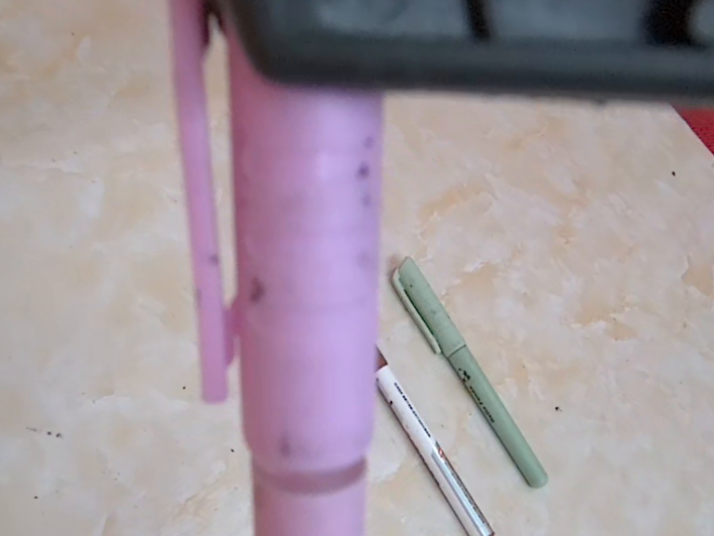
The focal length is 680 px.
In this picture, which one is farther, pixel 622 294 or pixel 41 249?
pixel 622 294

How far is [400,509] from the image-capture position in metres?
0.32

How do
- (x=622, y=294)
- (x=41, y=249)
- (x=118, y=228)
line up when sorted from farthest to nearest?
(x=622, y=294) > (x=118, y=228) > (x=41, y=249)

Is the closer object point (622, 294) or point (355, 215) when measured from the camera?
point (355, 215)

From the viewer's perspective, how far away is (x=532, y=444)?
37.5 cm

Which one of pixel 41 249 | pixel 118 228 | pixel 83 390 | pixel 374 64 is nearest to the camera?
pixel 374 64

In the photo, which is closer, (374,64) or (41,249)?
(374,64)

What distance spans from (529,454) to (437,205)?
0.16m

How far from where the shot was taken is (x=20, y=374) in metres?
0.28

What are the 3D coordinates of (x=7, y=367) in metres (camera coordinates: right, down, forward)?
(-0.150, 0.040, 0.275)

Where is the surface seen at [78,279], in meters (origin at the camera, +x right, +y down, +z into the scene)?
(-0.132, 0.006, 0.310)

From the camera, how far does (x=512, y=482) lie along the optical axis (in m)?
0.36

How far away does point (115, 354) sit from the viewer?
299mm

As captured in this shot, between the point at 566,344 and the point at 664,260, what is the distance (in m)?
0.14

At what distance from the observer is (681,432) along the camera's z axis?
432 millimetres

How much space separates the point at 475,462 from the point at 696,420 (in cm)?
18.0

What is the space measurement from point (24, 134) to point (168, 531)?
20.1 centimetres

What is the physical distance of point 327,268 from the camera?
0.06 metres

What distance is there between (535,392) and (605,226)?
166 millimetres

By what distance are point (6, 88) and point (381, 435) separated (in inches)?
10.04

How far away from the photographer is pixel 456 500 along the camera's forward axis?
0.33 meters

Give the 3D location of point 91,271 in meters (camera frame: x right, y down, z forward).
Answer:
(-0.128, 0.003, 0.315)

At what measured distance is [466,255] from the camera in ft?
1.42
